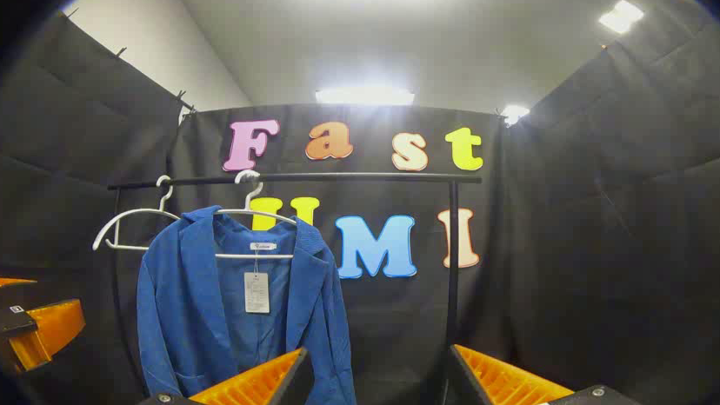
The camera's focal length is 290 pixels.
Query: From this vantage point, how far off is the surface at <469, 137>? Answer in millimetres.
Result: approx. 1336 mm
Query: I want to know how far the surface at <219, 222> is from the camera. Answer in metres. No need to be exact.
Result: approx. 0.49 m
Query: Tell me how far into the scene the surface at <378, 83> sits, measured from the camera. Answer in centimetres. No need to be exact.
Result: approx. 284 cm
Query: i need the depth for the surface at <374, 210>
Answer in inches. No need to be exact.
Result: approx. 48 in
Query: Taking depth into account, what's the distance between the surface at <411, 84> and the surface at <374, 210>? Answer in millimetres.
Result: approx. 2293 mm
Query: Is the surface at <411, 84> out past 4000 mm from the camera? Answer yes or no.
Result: no
